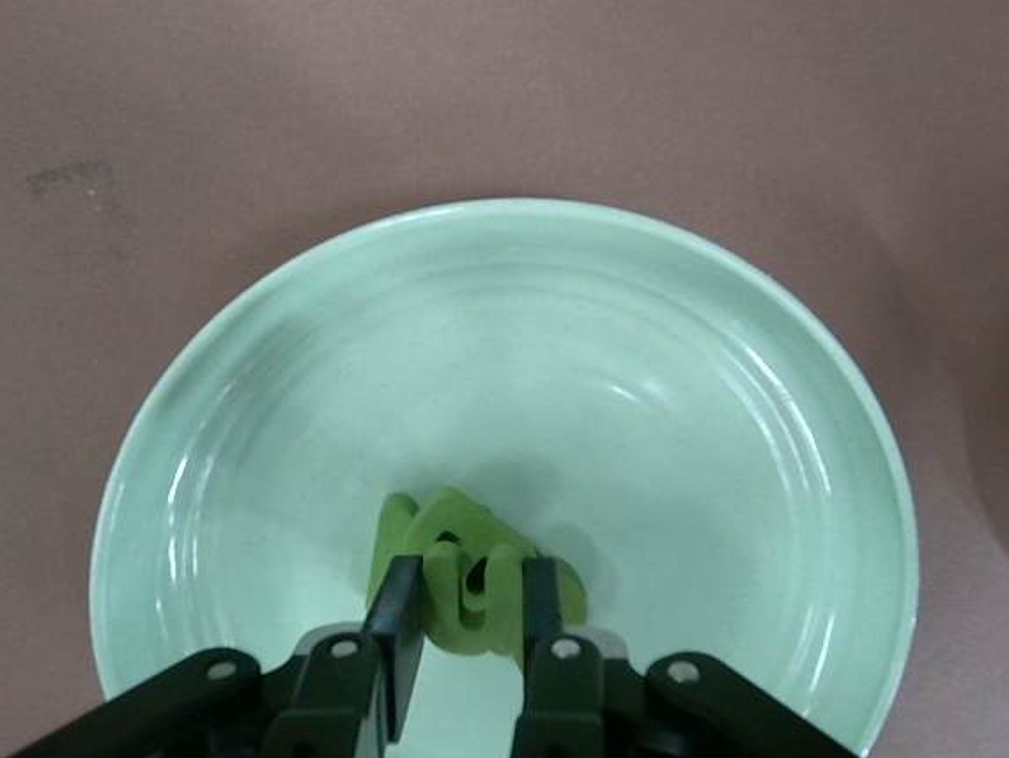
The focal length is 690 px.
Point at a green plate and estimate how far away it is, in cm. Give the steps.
Pixel: (576, 363)
Endpoints: (129, 431), (909, 493)
Apparent span = sqrt((909 - 129)**2 + (493 - 431)**2) = 782 px
Actual span ~ 17.7 cm
Depth = focal length * actual span / apparent span = 690 * 17.7 / 782 = 15.6 cm
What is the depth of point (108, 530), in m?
0.15
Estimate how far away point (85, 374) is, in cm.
17.1
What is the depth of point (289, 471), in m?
0.17
